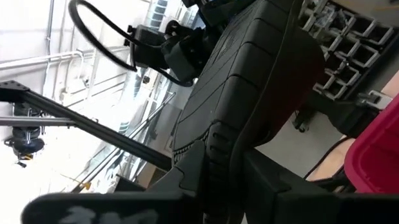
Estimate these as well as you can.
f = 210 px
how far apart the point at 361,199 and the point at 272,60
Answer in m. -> ~0.07 m
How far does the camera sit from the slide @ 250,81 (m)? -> ~0.09 m
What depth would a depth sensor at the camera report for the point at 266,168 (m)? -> ~0.07 m
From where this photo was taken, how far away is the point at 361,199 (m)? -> ~0.03 m
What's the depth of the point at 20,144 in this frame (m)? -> ~2.51 m
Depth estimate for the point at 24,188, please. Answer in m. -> ~2.88 m
